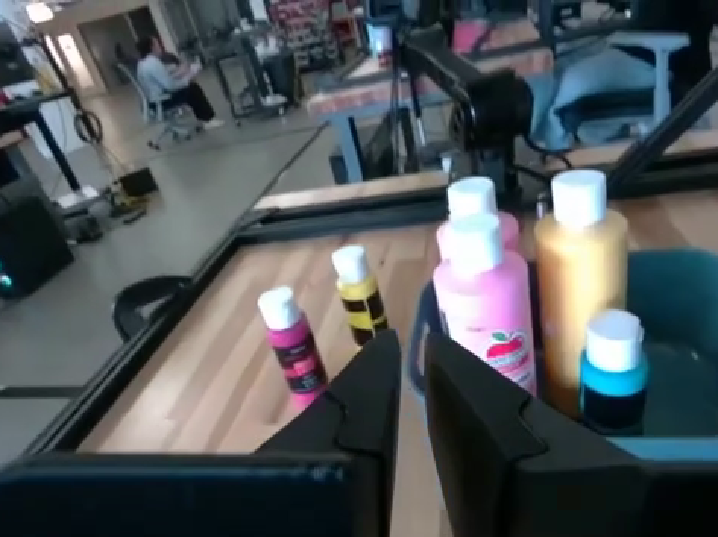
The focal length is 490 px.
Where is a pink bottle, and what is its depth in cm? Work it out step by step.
Location: (481, 279)
Edges: (441, 309), (529, 302)
Size in the image = √((529 - 441)² + (309 - 302)²) = 88 px
Real size ≈ 4.5 cm
Depth = focal length · real size / size in the image = 490 · 4.5 / 88 = 25.1 cm
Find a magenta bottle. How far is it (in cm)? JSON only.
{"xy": [472, 199], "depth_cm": 28.1}
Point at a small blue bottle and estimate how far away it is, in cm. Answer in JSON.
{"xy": [614, 369], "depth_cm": 25.4}
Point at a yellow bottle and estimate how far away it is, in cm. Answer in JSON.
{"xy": [583, 232], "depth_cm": 26.2}
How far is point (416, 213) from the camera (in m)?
0.641
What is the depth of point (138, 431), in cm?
42.3
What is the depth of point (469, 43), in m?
1.697
